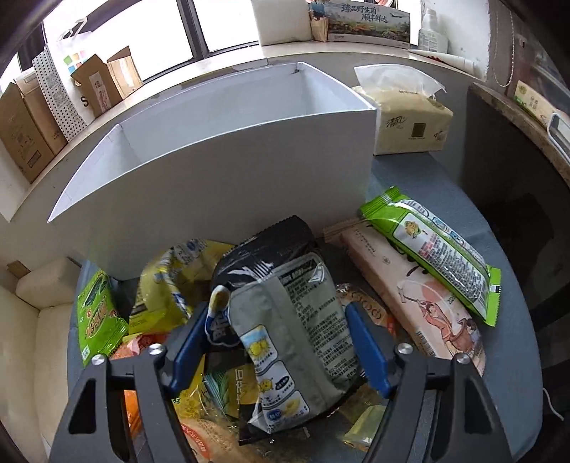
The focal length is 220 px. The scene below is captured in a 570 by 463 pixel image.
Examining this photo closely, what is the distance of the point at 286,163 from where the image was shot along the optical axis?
0.13 m

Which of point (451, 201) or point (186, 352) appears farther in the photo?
point (451, 201)

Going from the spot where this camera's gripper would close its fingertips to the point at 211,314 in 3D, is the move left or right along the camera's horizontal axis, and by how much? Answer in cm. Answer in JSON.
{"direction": "left", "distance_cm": 3.1}

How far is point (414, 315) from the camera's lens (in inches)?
4.78

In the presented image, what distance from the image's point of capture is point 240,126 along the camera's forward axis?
28.0 cm

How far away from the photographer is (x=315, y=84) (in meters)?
0.19

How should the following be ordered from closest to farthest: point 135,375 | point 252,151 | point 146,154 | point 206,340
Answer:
point 135,375 → point 206,340 → point 252,151 → point 146,154

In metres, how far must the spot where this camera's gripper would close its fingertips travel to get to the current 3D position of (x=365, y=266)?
0.07

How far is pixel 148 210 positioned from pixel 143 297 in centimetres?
6.2

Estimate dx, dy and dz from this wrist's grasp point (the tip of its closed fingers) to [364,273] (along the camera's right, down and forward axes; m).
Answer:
(0.063, -0.015, 0.025)

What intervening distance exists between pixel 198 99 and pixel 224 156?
0.21 meters

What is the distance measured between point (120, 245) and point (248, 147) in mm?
144

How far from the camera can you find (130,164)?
0.26m

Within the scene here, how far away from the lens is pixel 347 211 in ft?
0.58

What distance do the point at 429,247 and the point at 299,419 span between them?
0.470ft

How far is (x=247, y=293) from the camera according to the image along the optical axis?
0.09 metres

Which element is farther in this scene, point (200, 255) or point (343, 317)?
point (200, 255)

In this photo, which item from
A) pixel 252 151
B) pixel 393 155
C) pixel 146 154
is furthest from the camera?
pixel 146 154

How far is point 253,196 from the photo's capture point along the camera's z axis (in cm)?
14.5

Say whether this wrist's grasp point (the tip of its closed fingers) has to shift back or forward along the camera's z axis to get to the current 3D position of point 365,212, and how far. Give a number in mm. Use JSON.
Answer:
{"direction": "forward", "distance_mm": 32}

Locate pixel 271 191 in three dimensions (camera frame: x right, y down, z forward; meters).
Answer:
(-0.006, -0.037, 0.145)

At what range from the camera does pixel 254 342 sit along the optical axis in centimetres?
8.3

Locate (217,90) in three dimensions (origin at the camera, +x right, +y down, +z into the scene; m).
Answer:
(-0.086, -0.211, 0.232)

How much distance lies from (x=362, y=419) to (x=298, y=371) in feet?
0.24

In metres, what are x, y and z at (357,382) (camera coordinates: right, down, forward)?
(0.041, 0.074, 0.097)

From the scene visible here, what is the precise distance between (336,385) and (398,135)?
28.4cm

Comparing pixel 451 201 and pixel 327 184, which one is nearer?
pixel 327 184
